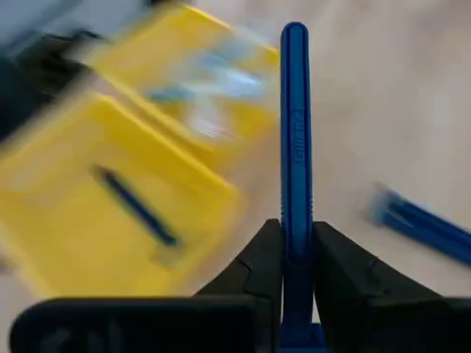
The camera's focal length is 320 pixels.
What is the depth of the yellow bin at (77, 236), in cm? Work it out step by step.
True size ≈ 15.6 cm
Edge pixels: (29, 130), (176, 283)
Size in the image = √((176 - 29)² + (283 - 130)²) = 212 px
Depth = focal length × true size / size in the image = 320 × 15.6 / 212 = 23.5 cm
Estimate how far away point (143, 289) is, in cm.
21.8
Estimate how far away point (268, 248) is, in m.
0.081
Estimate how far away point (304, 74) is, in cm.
9.9
